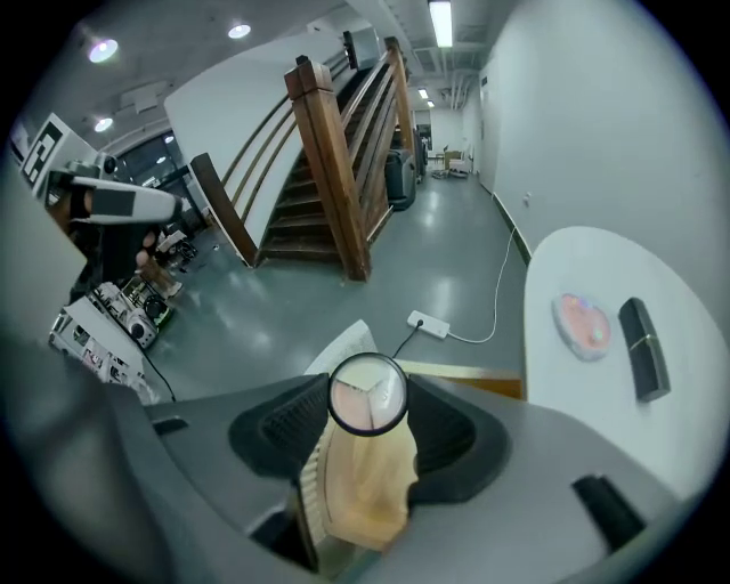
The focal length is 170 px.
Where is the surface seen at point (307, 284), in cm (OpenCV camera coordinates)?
(-52.1, -6.6, 140.4)

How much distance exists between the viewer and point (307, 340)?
102.2 centimetres

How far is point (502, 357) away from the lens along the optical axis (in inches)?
27.97

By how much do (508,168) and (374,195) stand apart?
156.0 centimetres

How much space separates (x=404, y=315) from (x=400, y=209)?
1.61 meters

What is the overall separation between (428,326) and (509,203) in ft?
5.64

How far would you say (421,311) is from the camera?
1.01 m

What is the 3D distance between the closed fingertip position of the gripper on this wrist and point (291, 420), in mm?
54

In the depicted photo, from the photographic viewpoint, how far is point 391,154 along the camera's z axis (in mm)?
1630

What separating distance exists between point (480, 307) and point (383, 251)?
0.92m

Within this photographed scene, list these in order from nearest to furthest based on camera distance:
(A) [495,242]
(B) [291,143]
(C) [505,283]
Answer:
(C) [505,283] → (A) [495,242] → (B) [291,143]

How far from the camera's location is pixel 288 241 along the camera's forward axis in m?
1.74

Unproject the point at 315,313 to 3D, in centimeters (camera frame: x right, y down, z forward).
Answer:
(-37.4, 14.4, 116.5)

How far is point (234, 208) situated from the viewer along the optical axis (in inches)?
56.09

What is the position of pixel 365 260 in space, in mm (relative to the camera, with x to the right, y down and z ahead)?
(-25, -224, 1197)

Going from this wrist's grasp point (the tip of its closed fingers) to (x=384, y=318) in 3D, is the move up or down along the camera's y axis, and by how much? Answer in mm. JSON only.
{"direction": "down", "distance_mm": 106}

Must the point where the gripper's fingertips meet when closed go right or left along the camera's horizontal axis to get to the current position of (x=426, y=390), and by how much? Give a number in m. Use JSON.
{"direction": "right", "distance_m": 0.035}

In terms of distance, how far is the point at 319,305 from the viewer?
121.2 centimetres

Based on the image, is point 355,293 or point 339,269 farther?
point 339,269

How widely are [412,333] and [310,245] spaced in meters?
1.21

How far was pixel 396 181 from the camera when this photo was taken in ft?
5.98

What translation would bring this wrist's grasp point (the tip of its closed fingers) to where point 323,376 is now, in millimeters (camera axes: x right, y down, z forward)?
(-20, -3, -12)

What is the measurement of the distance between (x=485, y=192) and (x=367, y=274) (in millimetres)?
2612

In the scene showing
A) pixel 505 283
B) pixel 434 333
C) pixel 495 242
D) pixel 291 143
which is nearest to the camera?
pixel 434 333

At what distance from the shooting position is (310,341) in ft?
3.33

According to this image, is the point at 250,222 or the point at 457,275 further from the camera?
the point at 250,222

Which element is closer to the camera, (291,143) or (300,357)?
(300,357)
